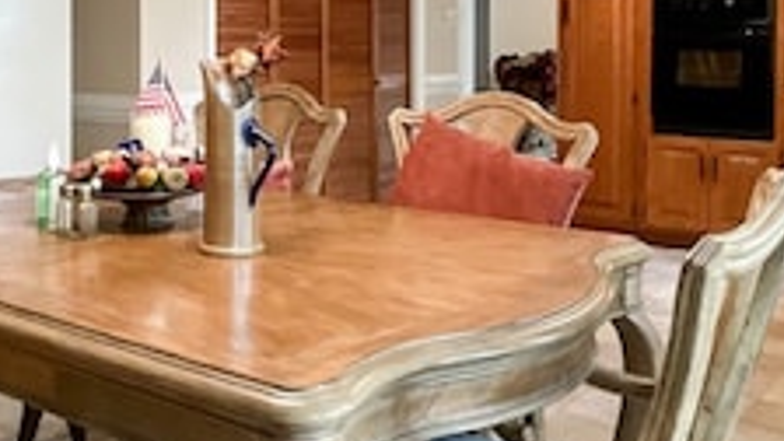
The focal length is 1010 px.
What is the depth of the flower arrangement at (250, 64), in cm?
173.3
